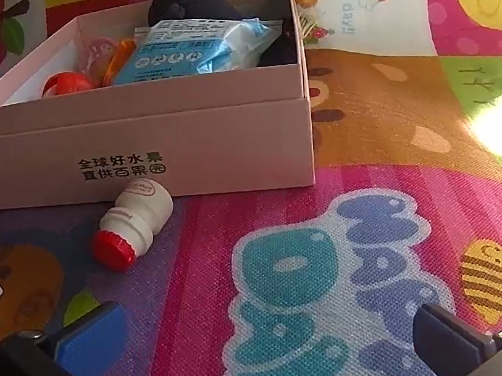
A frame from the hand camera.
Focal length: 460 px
**If the true camera distance of the bottle at (x=139, y=213) were mistakenly recorded as the distance of the black plush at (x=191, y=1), would the recorded value for the black plush be too low or too high?**
too low

**Does a band rising from the image's bottom edge touch the black plush before it touches the bottle at (x=139, y=213)?**
no

**Suppose we store range-from-camera for the black plush and the bottle at (x=139, y=213). Which gets the minimum of the two ranges, the bottle at (x=139, y=213) or the black plush?**
the bottle

